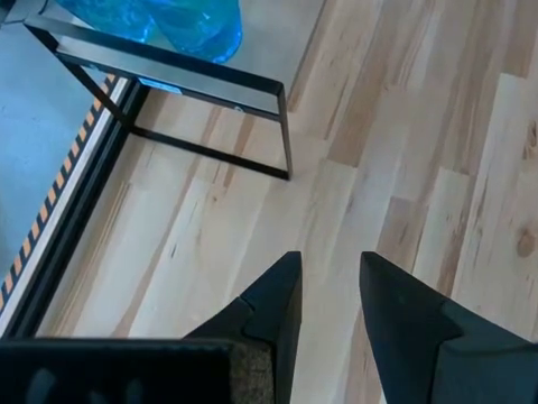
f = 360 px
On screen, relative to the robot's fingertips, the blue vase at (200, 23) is higher.
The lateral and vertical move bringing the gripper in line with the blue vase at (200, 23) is 0.079 meters to the left and 0.088 meters up.
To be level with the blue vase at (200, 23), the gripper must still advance 0.171 meters.
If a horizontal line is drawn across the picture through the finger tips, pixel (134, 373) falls below it.
